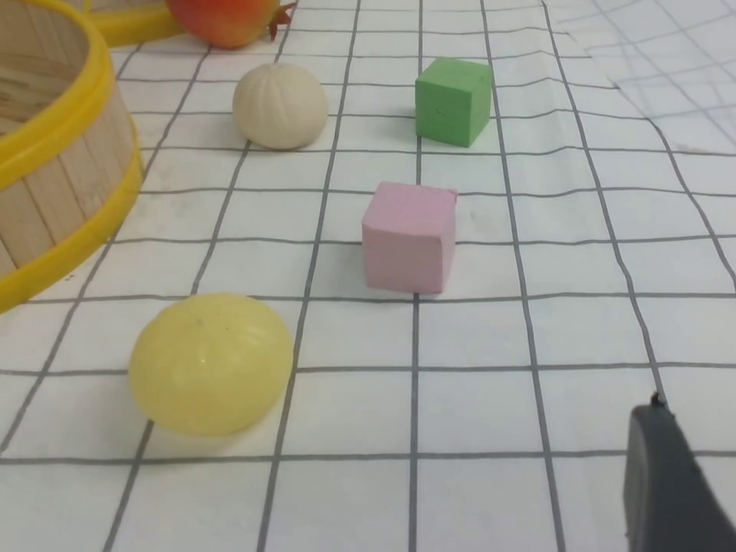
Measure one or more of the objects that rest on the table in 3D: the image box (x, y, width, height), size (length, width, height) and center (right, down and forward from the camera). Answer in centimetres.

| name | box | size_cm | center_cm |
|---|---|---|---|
| yellow round object | [128, 294, 165, 142] | [5.3, 4.1, 3.9] | [-5.3, 3.5, 25.7] |

